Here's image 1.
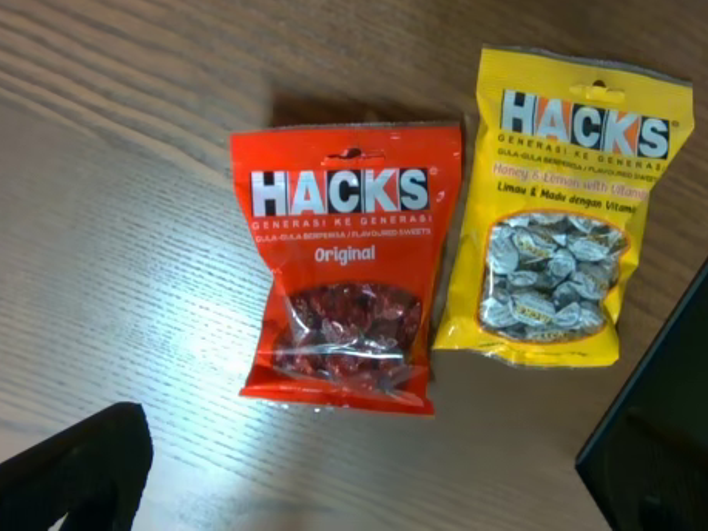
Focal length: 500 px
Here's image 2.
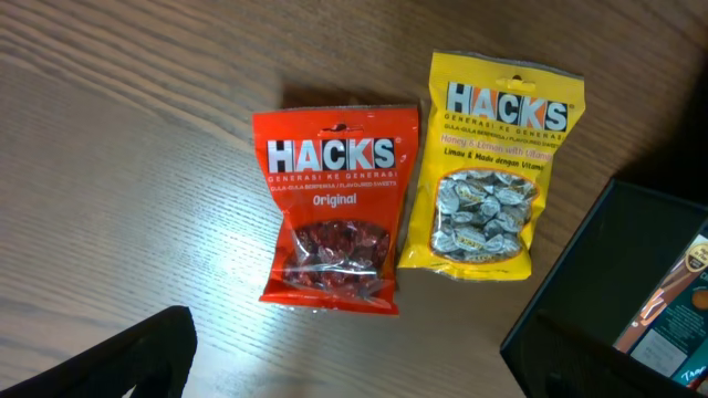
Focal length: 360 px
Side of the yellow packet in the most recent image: right.
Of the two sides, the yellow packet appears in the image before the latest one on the right.
